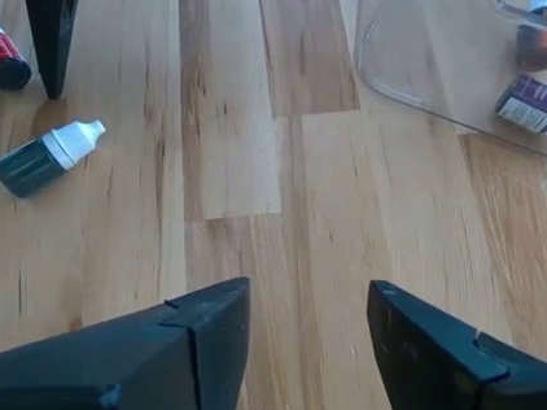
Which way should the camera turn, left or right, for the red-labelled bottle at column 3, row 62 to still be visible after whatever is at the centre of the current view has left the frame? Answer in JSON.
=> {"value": "left"}
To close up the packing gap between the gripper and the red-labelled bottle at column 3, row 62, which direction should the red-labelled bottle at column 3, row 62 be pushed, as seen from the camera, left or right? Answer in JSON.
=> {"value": "right"}
